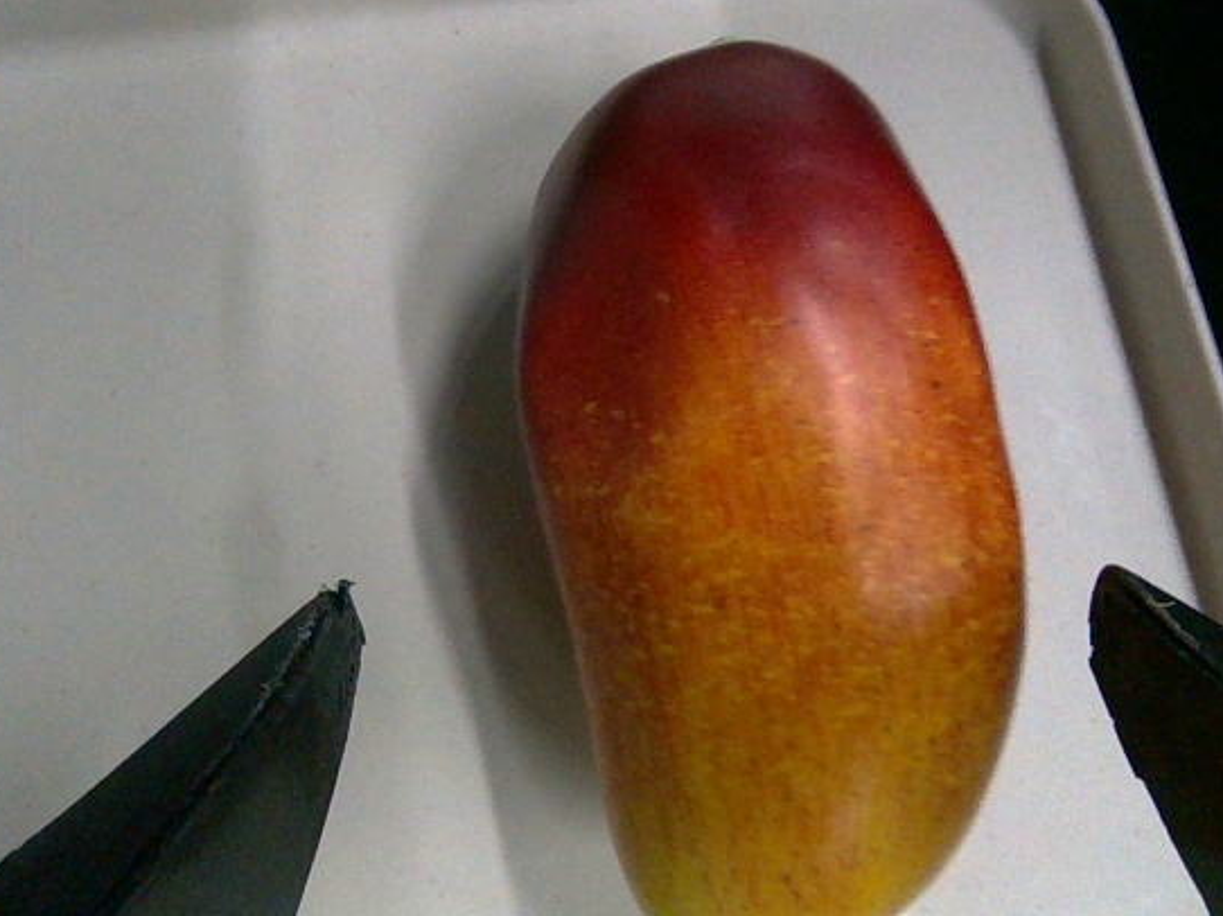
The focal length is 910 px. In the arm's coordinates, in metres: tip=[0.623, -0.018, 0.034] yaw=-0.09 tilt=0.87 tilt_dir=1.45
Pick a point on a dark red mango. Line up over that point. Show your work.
Dark red mango: at (777, 488)
Going straight down, the gripper lands at: (721, 600)
Error right in the image ≈ 0.005 m
Error up in the image ≈ 0.010 m
Image right, in the arm's axes = (cos(yaw), sin(yaw)) = (cos(-0.09), sin(-0.09)) = (0.996, -0.090)
Image up, in the arm's axes = (-sin(yaw), cos(yaw)) = (0.090, 0.996)
Move = error right × image right + error up × image up = 0.005 × (0.996, -0.090) + 0.010 × (0.090, 0.996) = (0.006, 0.010) m
Goal = tip + move = (0.623, -0.018) + (0.006, 0.010) = (0.629, -0.008) m
Distance to move = √(0.006² + 0.010²) = 0.012 m
Lined up before the move (within 0.02 m)? 0.012 < 0.02, so yes
